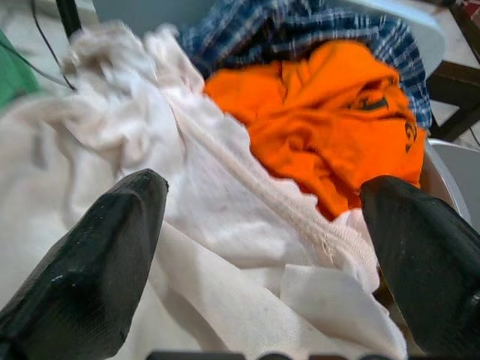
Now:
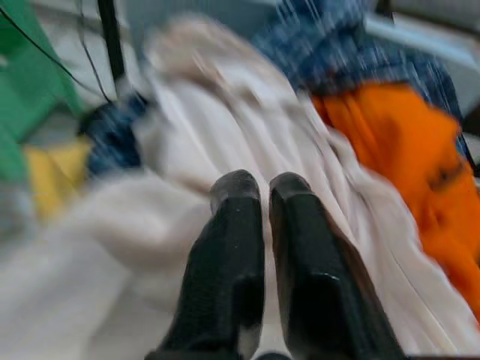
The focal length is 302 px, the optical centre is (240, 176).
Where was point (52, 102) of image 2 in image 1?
[12, 93]
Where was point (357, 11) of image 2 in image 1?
out of view
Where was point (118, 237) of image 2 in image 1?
hidden
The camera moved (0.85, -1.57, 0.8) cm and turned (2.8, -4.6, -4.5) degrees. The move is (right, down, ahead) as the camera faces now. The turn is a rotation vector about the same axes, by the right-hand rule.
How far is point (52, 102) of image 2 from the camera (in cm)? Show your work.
Same point in image 1: (12, 93)
Lens distortion: small
Corrected for the turn = (12, 93) rotated by (-2.8, 4.6, 4.5) degrees = (57, 97)
Parallax in x = 57 − 52 = 5 px, too small to triangulate
Estimated depth ≈ 87.1 cm
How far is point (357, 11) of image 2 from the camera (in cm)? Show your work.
Same point in image 1: out of view, so can't triangulate
Estimated depth ≈ 22.0 cm
